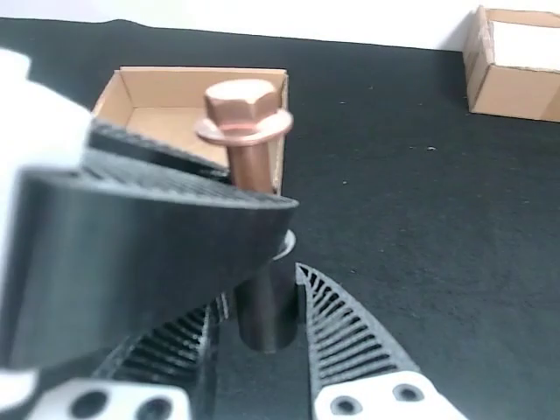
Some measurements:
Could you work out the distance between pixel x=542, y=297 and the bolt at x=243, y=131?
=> About 25.4 cm.
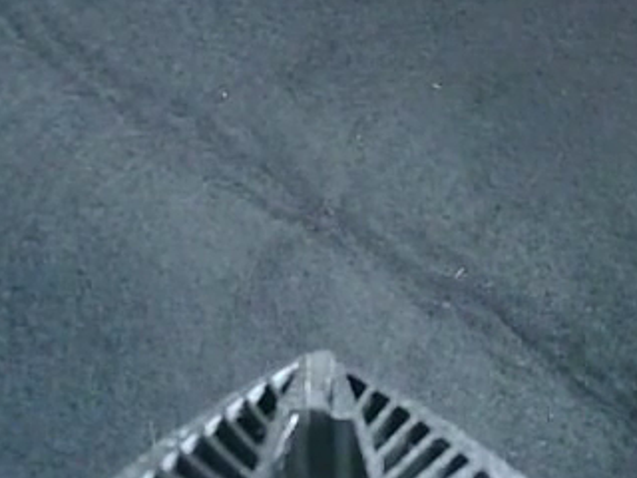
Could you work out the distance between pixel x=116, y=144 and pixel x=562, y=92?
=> About 17.5 cm.
